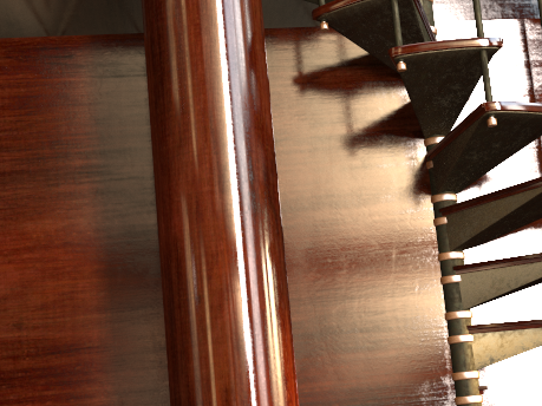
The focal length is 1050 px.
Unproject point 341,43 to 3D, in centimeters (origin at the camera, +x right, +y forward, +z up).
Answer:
(20, 303, 46)

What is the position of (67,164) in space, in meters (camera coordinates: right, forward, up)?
(-0.55, 2.88, 0.10)

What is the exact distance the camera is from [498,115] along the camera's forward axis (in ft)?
8.47

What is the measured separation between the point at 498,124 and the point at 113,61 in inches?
42.4

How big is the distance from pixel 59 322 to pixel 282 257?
0.64m

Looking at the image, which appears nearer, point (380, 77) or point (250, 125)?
point (250, 125)

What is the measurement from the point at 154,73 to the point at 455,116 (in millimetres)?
839

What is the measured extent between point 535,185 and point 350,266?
0.55 m

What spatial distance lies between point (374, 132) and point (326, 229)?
32cm

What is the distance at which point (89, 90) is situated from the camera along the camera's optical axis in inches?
115

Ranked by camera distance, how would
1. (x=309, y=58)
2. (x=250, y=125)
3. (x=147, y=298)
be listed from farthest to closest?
(x=309, y=58) → (x=147, y=298) → (x=250, y=125)

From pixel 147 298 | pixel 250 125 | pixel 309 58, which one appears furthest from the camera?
pixel 309 58

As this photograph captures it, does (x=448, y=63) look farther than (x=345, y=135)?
No

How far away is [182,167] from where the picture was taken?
253cm

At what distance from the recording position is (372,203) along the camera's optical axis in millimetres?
2924

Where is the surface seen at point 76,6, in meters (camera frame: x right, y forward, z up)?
(-0.56, 3.12, 0.57)

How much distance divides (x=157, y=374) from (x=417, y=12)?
1172 millimetres

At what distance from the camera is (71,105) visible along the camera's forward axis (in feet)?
9.57

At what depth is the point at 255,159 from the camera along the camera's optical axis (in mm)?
2553

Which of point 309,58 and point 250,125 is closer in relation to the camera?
point 250,125

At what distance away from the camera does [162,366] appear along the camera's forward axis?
9.07 ft

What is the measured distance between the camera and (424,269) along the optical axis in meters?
2.89

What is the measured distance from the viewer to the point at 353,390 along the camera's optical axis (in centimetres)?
279
